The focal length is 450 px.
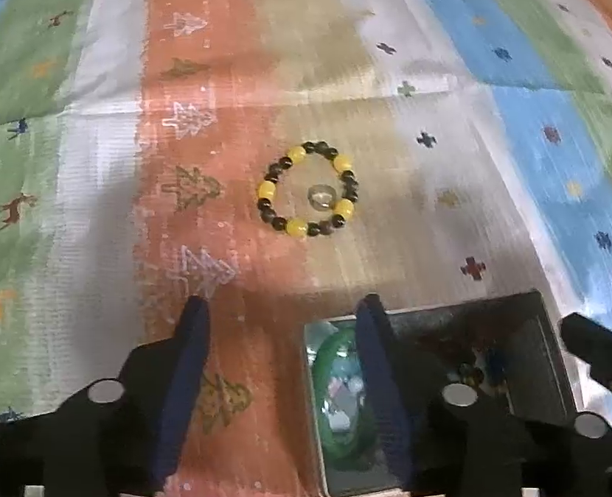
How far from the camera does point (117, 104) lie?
340 mm

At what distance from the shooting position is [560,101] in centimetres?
40.6

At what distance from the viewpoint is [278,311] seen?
0.286 meters

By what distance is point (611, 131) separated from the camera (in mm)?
403

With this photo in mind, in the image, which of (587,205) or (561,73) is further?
(561,73)

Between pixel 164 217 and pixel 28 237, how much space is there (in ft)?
0.338

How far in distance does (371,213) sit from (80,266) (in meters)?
0.208

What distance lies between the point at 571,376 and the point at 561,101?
0.289 m

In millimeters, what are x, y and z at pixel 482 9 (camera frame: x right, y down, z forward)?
(221, -284, 467)

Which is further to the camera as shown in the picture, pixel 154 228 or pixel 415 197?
pixel 415 197

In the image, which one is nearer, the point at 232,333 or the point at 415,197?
the point at 232,333

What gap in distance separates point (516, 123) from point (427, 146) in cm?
10.5

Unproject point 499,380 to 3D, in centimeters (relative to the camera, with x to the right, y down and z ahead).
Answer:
(12.8, 8.9, 27.3)

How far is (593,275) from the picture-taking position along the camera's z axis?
0.318 m

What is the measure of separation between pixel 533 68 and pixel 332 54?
23.1 cm

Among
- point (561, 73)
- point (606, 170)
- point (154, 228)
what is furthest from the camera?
point (561, 73)

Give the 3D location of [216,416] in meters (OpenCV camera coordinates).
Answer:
(-0.050, 0.097, 0.244)

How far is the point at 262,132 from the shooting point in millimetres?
348

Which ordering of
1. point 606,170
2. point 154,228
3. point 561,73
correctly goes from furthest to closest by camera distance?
point 561,73, point 606,170, point 154,228

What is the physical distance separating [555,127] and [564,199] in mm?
85

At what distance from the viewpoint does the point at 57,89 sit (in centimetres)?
34.1

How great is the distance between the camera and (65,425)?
0.070 meters

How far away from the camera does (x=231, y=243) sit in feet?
0.987
